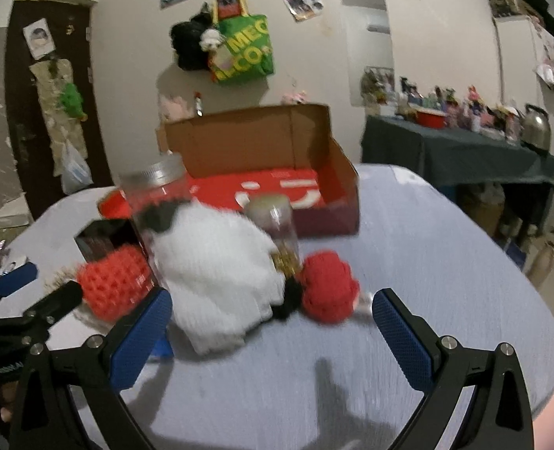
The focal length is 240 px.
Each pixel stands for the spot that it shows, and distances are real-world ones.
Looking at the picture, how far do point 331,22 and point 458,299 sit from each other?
1.505 meters

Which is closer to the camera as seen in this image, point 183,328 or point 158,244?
point 183,328

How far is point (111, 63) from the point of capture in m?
1.118

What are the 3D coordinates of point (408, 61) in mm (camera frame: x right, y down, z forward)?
(826, -1005, 1081)

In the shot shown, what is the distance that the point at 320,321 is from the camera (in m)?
0.179

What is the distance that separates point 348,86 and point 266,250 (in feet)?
4.645

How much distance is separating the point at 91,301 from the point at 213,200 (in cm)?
27.9

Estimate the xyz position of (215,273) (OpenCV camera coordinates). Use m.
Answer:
(-0.034, 0.027, 0.130)

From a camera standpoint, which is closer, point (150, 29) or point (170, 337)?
point (170, 337)

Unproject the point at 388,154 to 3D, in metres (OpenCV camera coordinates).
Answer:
(0.533, -0.332, 1.031)

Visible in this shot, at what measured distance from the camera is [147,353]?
2.99 inches

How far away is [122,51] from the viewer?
1081mm

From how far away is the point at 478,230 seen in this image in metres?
0.254

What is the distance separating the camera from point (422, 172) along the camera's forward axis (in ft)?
2.514

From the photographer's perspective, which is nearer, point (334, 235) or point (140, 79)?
point (334, 235)

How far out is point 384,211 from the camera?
324mm

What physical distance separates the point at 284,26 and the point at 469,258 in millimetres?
1454

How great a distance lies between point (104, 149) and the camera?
144.3 centimetres

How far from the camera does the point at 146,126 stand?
1377 mm

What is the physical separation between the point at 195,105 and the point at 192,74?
0.684 feet

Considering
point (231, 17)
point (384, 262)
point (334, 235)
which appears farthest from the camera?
point (231, 17)

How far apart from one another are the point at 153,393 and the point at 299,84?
1.467 metres

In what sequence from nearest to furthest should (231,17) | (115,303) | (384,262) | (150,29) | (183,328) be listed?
(183,328) → (115,303) → (384,262) → (231,17) → (150,29)
